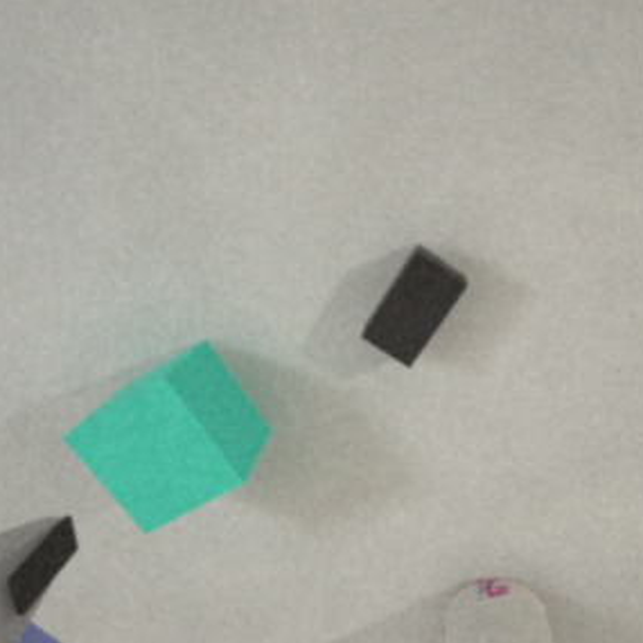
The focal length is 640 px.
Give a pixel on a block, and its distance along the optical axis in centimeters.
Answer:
(414,305), 25.1 centimeters

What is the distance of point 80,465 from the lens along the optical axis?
31.5 centimetres

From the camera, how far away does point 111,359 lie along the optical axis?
29.8 cm

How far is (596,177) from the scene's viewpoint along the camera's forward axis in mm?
249

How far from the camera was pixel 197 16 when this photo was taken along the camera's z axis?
25.9 centimetres

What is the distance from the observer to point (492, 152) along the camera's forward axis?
0.253m

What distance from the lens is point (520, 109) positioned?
24.8 centimetres

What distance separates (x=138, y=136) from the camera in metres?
0.272

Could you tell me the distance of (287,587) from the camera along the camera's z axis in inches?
12.51

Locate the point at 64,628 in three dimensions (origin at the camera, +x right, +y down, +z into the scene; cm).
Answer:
(-13.9, 16.8, 34.4)

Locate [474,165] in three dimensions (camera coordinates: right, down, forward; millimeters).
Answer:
(60, -57, 255)
